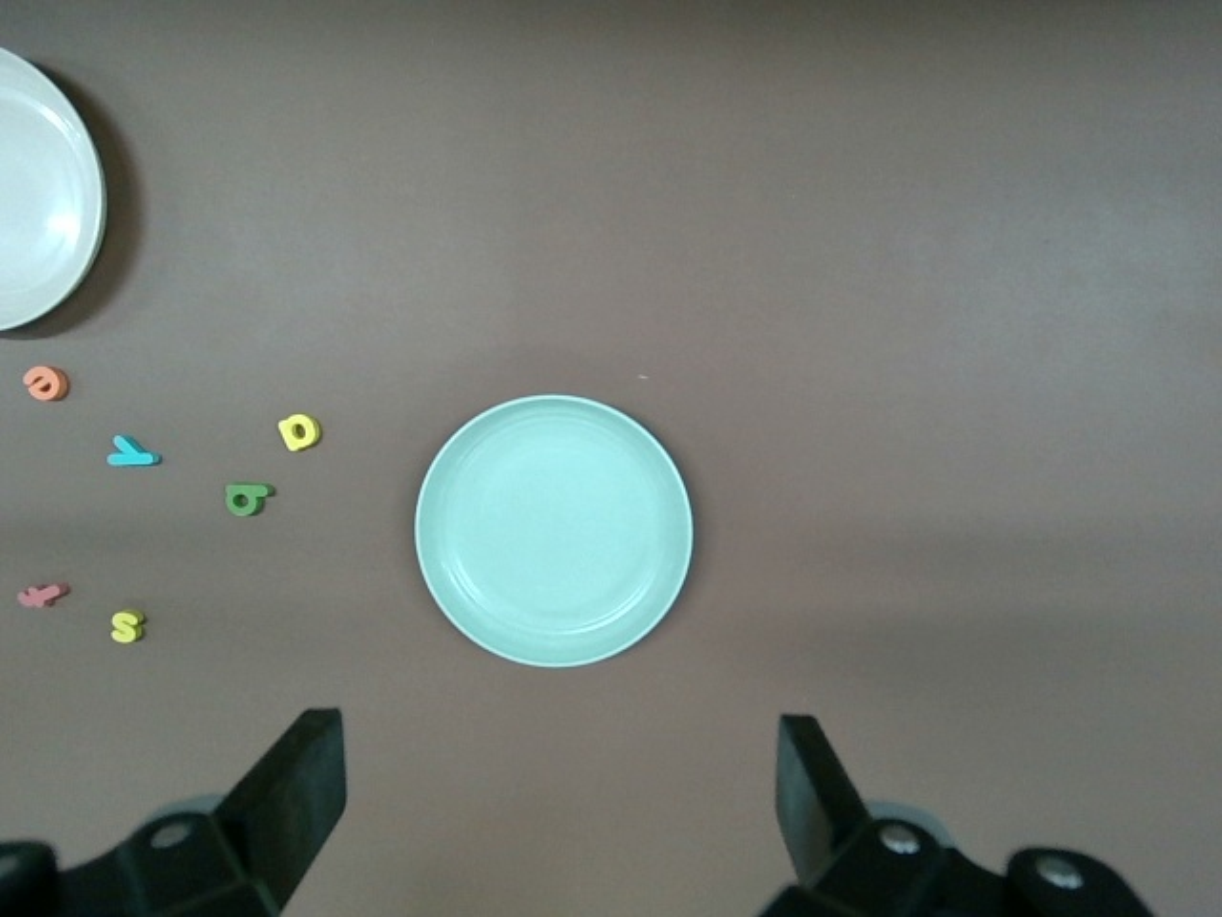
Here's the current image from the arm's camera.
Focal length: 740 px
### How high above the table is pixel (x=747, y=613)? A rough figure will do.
0 inches.

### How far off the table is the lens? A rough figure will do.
21 inches.

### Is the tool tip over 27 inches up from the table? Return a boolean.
False.

